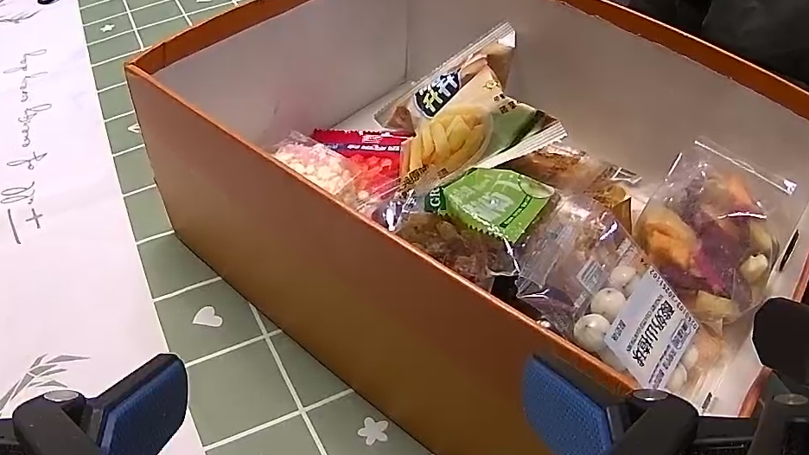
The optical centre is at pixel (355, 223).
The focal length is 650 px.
Give the green packet's coordinates in the camera frame, in inches, with axes x right, y up, z backward. [2.4, 0.2, -10.7]
